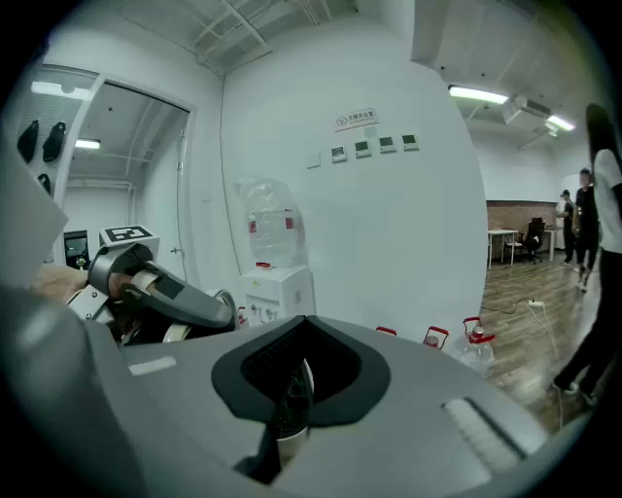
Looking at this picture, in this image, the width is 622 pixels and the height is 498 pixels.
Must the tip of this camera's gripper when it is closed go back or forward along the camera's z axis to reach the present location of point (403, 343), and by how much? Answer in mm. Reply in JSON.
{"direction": "back", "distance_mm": 45}

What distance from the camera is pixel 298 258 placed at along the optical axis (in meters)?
0.866

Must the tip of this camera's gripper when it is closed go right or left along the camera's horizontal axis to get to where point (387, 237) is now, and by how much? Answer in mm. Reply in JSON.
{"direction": "right", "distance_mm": 383}

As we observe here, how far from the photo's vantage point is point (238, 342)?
6.5 centimetres

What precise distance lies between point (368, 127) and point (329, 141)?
22.5cm

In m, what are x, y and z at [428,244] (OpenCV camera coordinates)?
(0.568, -0.009, 0.605)

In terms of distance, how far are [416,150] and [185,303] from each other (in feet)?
3.103

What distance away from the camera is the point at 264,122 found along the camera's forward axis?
0.848 metres

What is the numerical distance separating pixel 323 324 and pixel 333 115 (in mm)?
1015

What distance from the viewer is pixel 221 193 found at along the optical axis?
1046mm

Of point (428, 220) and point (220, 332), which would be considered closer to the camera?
point (220, 332)

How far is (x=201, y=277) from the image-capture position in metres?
1.016

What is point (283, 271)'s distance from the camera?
0.688m

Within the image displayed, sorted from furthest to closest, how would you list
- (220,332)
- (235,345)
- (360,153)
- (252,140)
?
(252,140) → (360,153) → (220,332) → (235,345)

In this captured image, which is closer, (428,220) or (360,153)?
(428,220)

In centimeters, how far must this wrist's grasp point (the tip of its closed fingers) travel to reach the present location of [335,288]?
74.5

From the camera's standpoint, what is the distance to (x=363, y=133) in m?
0.644

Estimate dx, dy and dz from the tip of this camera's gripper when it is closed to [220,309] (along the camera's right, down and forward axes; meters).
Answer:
(-0.075, 0.004, 0.007)

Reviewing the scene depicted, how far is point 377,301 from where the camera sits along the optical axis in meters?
0.730

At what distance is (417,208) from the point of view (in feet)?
1.993

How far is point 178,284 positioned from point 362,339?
0.151 metres

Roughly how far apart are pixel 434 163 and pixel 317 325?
88.0 cm

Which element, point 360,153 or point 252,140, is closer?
point 360,153

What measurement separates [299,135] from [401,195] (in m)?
0.685

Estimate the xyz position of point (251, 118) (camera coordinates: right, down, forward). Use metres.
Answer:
(-0.472, -1.008, 0.887)

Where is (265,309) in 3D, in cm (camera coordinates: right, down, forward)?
(-21.5, 29.9, 64.6)

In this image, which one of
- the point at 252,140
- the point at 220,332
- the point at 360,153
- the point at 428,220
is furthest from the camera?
the point at 252,140
